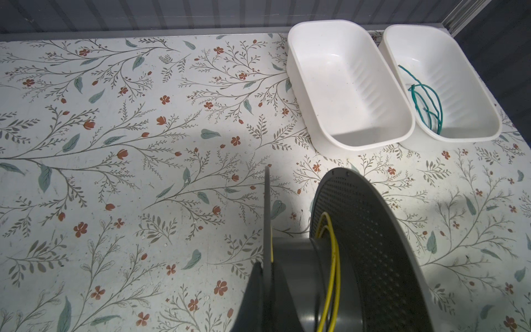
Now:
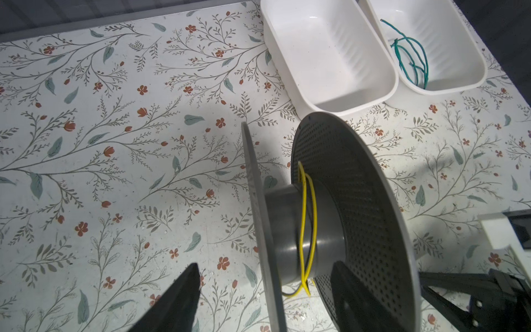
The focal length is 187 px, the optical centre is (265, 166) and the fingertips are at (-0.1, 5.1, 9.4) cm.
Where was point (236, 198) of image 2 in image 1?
[243, 219]
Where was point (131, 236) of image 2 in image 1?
[129, 244]
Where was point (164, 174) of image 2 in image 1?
[173, 184]
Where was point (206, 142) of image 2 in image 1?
[219, 158]
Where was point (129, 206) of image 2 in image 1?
[132, 212]
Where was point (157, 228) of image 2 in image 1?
[158, 239]
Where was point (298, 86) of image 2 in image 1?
[317, 116]
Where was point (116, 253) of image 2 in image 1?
[111, 260]
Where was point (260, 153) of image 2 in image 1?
[271, 176]
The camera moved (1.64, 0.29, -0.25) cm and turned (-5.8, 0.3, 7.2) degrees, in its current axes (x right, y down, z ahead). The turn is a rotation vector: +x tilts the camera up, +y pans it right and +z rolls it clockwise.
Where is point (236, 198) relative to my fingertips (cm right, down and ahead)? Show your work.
Match in image 1: (243, 219)
Lens distortion: small, but non-square pixels can throw off triangulation
Depth by eye ≈ 28.1 cm
Right of the camera ≈ -4.3 cm
Down from the camera ≈ 4.6 cm
From the fingertips = (right, down, depth) - fingertips = (-4.3, 4.6, 28.1) - (-0.1, 5.1, 9.4) = (-4.2, -0.5, 18.7) cm
Between the fingers? no
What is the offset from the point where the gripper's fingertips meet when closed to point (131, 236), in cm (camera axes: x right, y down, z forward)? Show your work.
Match in image 1: (129, 244)
Lens distortion: small
With the camera's turn undone = (129, 244) rotated by (5.8, -0.3, -7.2) degrees = (142, 239)
Parallax in x = 142 - 131 = 11 px
Pixels from centre = 142 - 265 = -123 px
Depth = (focal length · move right - pixels from centre · move ahead) / parallax = (187 · 1.64 - (-123) · (-0.25)) / 11 = (306.68 - 30.75) / 11 = 275.93 / 11 = 25.1 cm
Right of the camera ≈ -18.1 cm
Down from the camera ≈ 8.9 cm
From the fingertips = (right, down, depth) - fingertips = (-18.1, 8.9, 25.1) - (-0.1, 5.1, 9.4) = (-18.0, 3.8, 15.7) cm
Between the fingers? no
